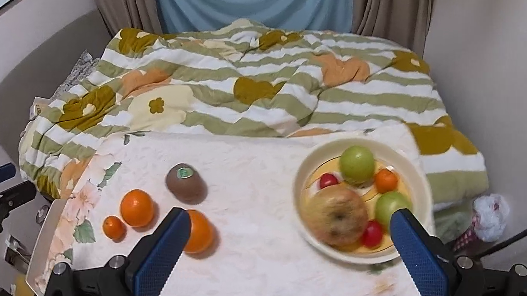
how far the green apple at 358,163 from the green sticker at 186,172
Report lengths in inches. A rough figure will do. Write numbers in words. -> ten inches
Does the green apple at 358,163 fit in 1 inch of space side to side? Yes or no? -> no
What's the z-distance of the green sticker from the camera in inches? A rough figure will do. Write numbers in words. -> thirteen inches
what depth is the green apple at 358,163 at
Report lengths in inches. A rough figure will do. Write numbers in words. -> twelve inches
